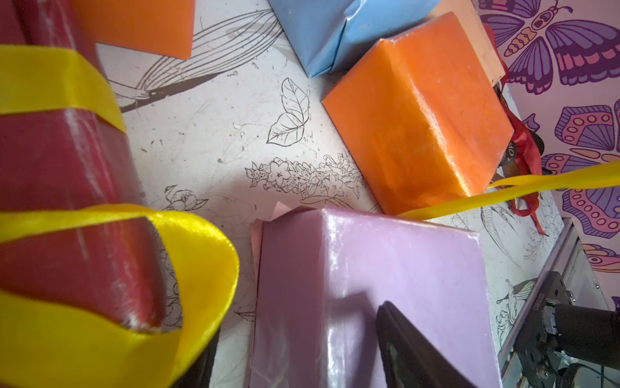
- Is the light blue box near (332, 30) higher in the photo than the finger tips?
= yes
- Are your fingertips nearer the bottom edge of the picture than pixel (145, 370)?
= no
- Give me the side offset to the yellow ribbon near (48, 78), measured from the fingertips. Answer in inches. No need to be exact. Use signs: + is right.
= -3
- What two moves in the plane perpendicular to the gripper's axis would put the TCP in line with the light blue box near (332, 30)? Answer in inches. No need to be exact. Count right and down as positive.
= +1, -5
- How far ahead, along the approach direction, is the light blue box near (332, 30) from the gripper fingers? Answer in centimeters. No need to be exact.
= 14
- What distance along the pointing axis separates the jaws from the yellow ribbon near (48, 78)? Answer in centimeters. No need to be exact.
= 1
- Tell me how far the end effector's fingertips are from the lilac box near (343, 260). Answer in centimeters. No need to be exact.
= 3
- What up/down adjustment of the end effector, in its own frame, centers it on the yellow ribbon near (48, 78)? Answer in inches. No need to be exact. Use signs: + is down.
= -3
